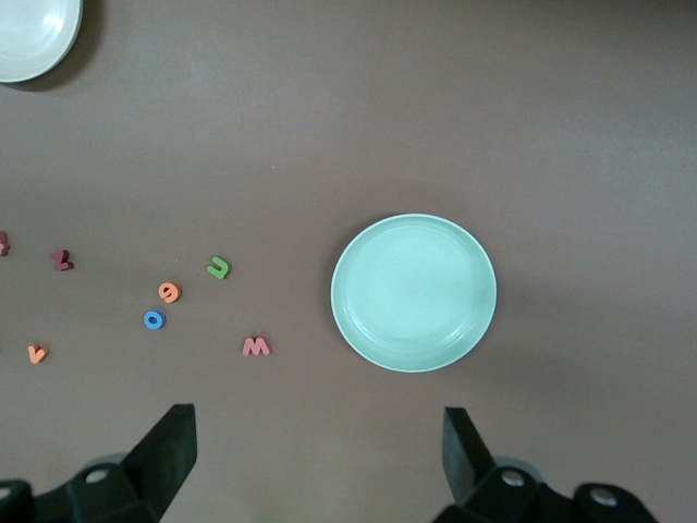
1. Estimate the real-world distance between pixel x=87, y=190 and pixel x=184, y=159. In cm, please. Answer in JSON.
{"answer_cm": 13}
2. Depth reading at pixel x=558, y=154 in cm? Answer in JSON.
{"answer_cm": 49}
3. Camera distance of pixel x=17, y=448 in cm? Answer in JSON.
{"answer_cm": 62}
